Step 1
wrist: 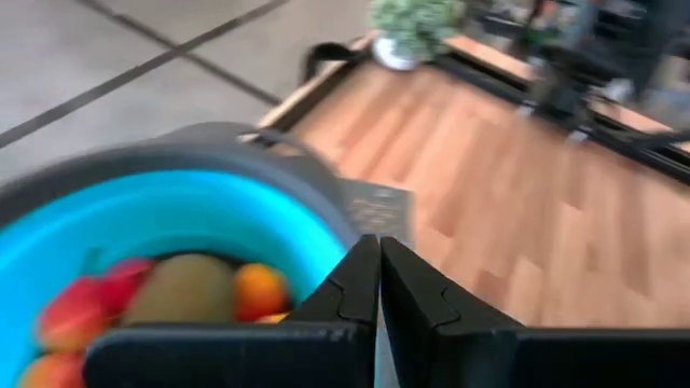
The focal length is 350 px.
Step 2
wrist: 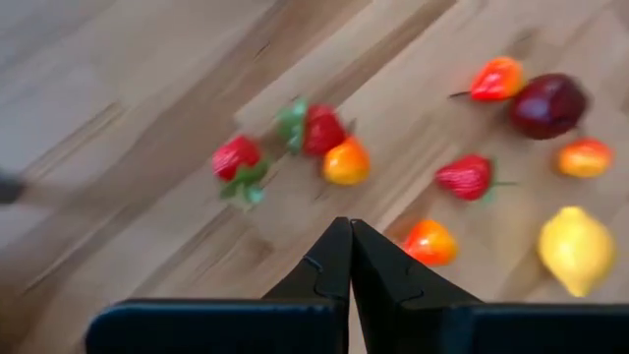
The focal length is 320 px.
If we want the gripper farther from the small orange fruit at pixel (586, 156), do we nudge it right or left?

Left.

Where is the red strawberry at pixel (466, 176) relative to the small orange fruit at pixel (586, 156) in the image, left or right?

Left.

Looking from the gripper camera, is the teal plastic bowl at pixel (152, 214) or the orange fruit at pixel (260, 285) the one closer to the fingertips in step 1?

The orange fruit.

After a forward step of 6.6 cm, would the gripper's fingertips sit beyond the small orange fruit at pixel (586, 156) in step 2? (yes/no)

No.

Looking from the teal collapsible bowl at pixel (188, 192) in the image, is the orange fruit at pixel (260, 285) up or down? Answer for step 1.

Down.

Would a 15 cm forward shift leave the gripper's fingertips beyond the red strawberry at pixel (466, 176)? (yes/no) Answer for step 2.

Yes.

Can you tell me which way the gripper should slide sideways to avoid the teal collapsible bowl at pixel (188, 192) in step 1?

Right.

